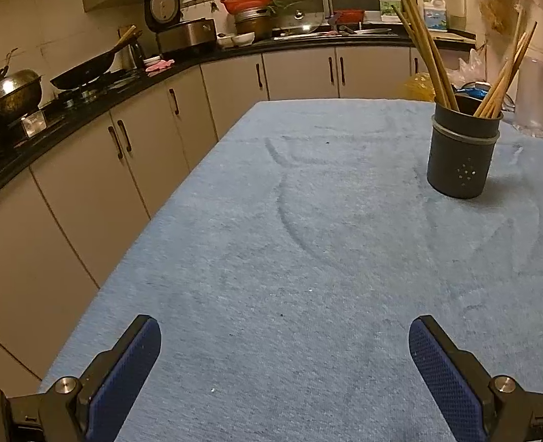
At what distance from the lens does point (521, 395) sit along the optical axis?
0.050m

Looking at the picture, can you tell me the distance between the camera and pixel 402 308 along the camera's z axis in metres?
0.212

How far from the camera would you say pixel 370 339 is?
197 mm

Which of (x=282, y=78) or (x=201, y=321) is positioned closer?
(x=201, y=321)

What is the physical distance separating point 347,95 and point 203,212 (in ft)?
4.439

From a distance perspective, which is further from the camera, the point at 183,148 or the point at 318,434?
the point at 183,148

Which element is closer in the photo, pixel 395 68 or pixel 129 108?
pixel 129 108

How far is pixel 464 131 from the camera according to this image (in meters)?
0.263

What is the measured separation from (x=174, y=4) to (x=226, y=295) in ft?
6.275

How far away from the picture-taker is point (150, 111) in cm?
118.5

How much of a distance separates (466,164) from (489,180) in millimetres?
86

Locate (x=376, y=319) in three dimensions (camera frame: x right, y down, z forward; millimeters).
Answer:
(76, 71, 209)

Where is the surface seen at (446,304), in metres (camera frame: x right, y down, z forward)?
(0.134, 0.064, 0.206)

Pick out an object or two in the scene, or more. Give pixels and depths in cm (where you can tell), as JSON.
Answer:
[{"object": "lidded pot", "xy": [11, 92]}, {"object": "wok", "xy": [84, 71], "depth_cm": 102.1}]

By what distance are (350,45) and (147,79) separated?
0.940 meters

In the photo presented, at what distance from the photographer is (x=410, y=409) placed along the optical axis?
0.149 meters

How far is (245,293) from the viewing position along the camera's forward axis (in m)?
0.248

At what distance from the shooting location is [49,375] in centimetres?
19.1
